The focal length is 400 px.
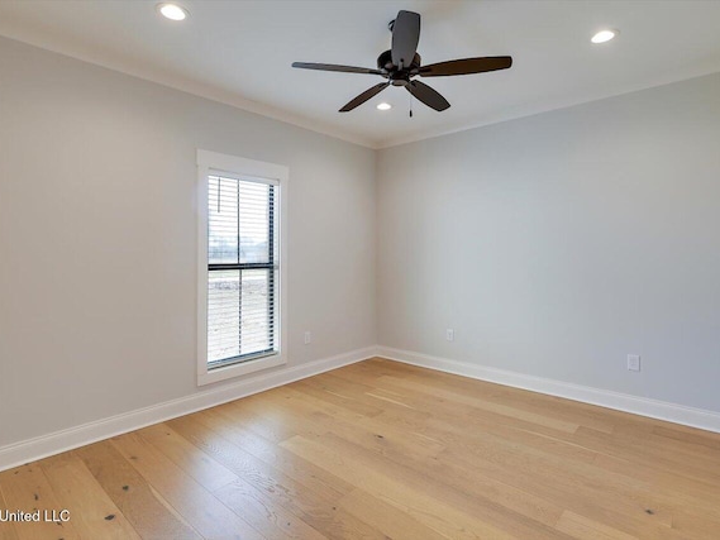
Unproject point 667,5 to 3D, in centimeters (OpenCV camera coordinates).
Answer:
(170, -146, 216)

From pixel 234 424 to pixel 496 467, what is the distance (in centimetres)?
189

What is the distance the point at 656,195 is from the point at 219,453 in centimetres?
373

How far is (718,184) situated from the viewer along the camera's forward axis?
2854 mm

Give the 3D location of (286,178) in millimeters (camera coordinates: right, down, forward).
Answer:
(-722, -898, 3925)

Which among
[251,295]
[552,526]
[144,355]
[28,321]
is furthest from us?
[251,295]

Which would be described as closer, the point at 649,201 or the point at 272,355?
the point at 649,201

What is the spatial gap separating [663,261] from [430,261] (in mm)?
2111

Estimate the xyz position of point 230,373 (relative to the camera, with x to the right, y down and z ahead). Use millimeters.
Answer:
(-1138, 916, 3523)

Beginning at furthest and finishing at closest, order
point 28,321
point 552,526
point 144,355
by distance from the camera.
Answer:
point 144,355, point 28,321, point 552,526

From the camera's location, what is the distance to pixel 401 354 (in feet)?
15.6

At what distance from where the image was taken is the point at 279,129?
3.87 meters

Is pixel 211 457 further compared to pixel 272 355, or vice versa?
pixel 272 355

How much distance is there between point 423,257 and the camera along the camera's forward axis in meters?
4.54

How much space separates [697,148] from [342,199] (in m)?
3.17

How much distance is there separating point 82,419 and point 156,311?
32.9 inches

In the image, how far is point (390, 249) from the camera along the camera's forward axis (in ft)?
15.9

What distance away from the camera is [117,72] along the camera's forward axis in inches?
111

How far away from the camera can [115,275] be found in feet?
9.34

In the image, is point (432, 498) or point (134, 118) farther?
point (134, 118)

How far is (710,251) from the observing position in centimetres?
288

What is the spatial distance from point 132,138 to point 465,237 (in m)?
3.12

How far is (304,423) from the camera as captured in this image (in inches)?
119
